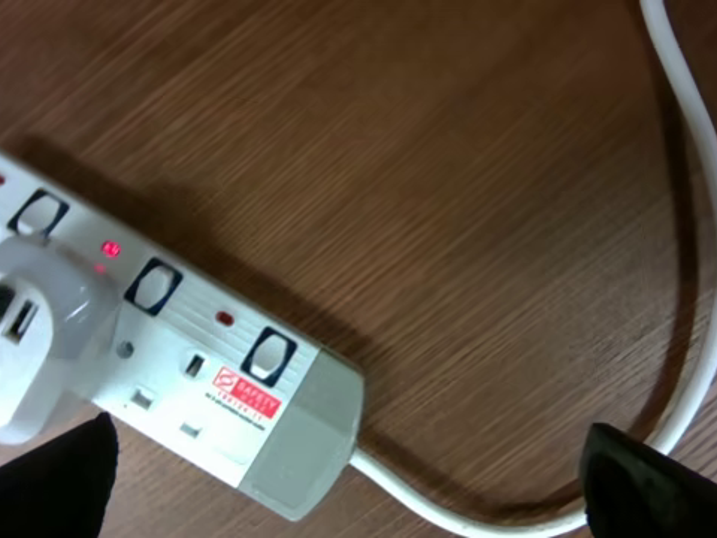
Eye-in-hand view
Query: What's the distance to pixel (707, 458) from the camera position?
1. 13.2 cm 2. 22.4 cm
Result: 2. 22.4 cm
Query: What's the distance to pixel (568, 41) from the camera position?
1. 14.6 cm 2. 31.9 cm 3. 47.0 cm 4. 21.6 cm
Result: 4. 21.6 cm
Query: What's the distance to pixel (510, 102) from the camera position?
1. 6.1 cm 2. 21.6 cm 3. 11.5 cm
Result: 2. 21.6 cm
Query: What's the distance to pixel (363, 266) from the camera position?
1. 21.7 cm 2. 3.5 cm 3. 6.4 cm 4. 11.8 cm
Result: 1. 21.7 cm
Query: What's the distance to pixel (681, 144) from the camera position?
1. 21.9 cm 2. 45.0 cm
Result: 1. 21.9 cm
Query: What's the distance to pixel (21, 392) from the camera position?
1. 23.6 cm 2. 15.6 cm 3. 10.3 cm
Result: 2. 15.6 cm
